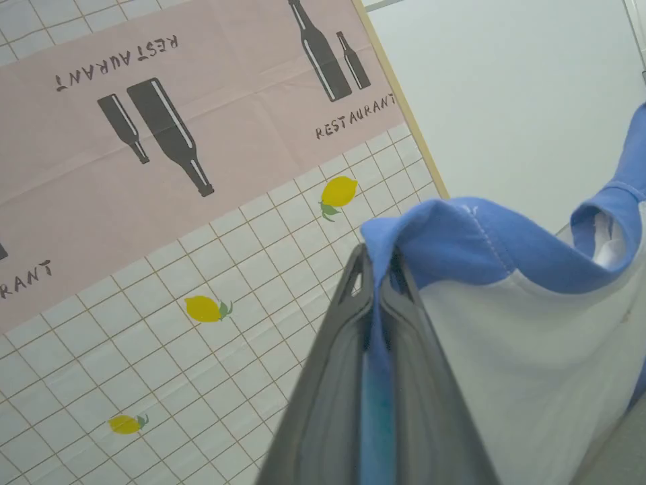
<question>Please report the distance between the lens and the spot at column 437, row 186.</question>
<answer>62.5 centimetres</answer>
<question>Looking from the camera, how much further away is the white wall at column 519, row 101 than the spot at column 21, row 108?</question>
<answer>42.1 centimetres</answer>
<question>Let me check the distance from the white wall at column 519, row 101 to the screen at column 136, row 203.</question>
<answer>97.7 centimetres</answer>
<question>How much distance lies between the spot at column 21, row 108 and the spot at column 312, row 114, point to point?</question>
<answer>39.0 centimetres</answer>
